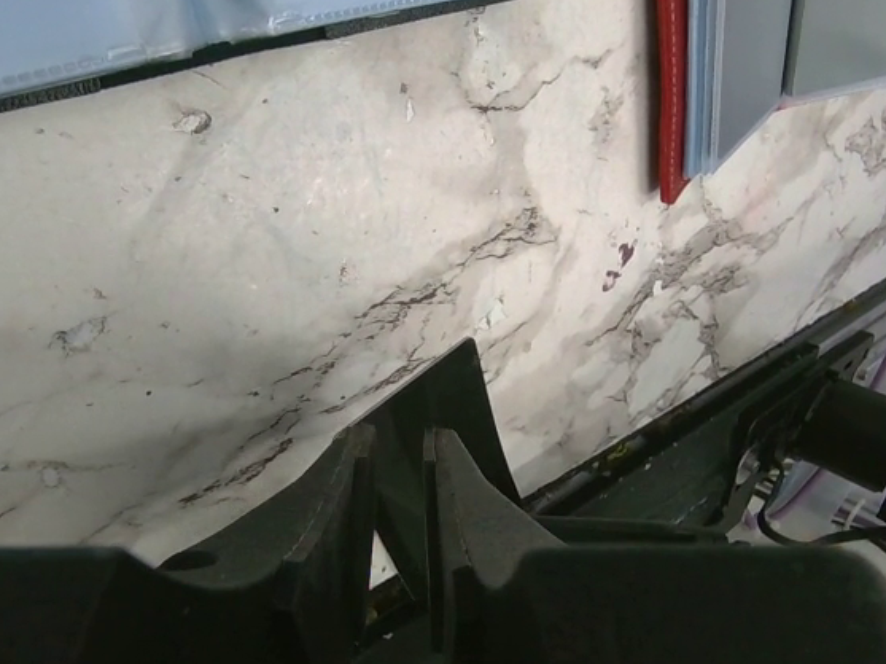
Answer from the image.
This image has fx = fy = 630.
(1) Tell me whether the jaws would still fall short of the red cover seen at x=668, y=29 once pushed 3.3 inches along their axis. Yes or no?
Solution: yes
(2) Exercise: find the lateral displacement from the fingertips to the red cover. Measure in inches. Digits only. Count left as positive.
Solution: -3.0
